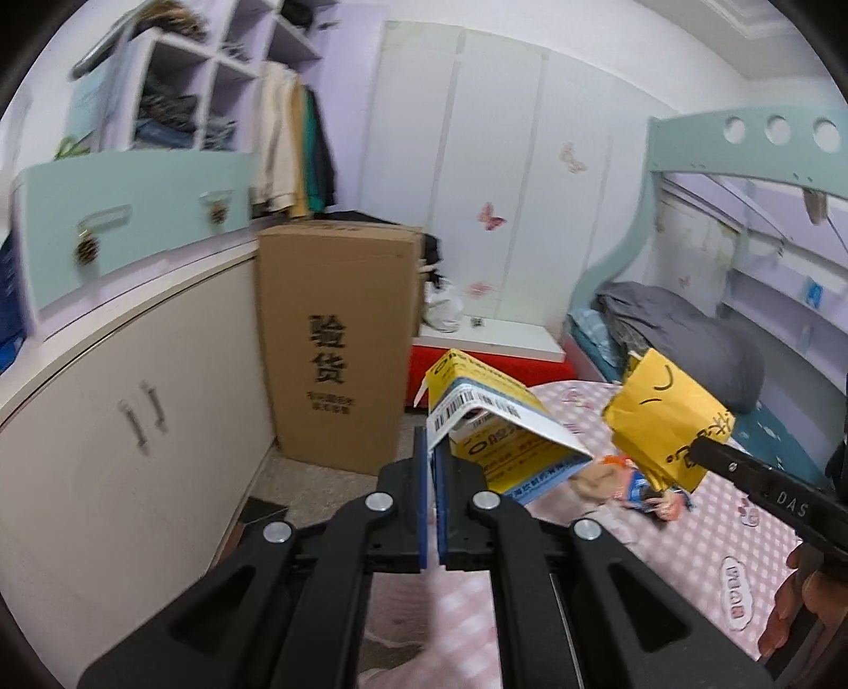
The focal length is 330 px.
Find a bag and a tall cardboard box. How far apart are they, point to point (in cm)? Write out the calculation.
Bag: at (443, 305), depth ~ 133.2 cm
Tall cardboard box: at (337, 285), depth ~ 81.0 cm
Gap across the image ~ 30.0 cm
Depth gap = 133.2 - 81.0 = 52.2 cm
Total distance = sqrt(gap across the image**2 + depth gap**2) = sqrt(30.0**2 + 52.2**2) = 60.2 cm
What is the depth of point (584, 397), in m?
0.447
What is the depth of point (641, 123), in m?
1.066
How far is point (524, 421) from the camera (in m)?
0.118
